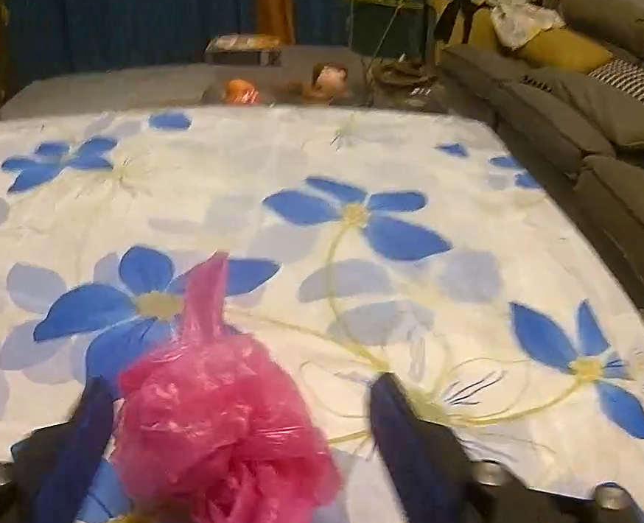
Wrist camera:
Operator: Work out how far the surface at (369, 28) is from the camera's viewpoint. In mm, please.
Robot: Depth: 1032 millimeters.
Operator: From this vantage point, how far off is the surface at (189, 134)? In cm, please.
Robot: Maybe 35.1 centimeters.
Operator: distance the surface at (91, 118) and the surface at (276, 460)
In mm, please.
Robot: About 386 millimeters apart.
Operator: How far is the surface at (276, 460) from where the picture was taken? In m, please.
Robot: The depth is 0.106 meters.
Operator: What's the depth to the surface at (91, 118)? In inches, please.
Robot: It's roughly 14.8 inches from the lens.
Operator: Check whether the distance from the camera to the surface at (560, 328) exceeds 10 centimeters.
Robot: Yep
